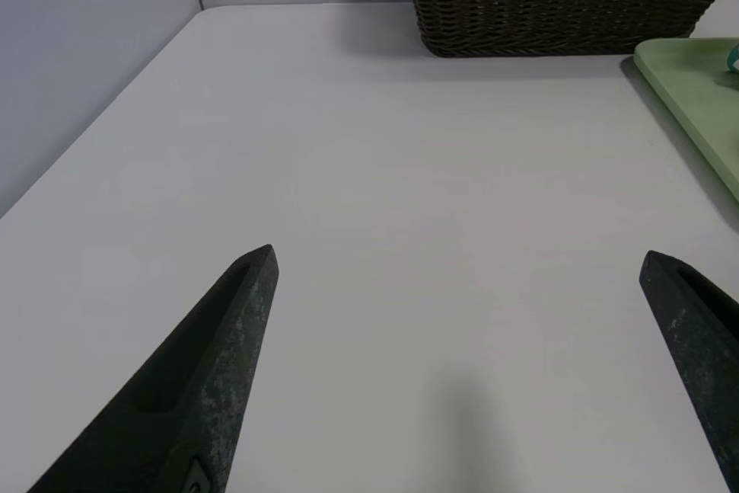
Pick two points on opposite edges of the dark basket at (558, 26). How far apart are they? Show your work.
Actual size ≈ 23.7 cm
Opposite edges: (418, 28), (693, 28)
Size in pixels = 693 - 418 = 275 px
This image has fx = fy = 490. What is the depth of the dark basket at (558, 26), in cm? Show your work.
Depth = focal length × actual size / size in pixels = 490 × 23.7 / 275 = 42.2 cm
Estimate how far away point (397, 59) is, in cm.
43.2
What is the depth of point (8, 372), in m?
0.207
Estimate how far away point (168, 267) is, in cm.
25.1
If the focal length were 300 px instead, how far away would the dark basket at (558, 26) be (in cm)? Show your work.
Depth = focal length × actual size / size in pixels = 300 × 23.7 / 275 = 25.9 cm
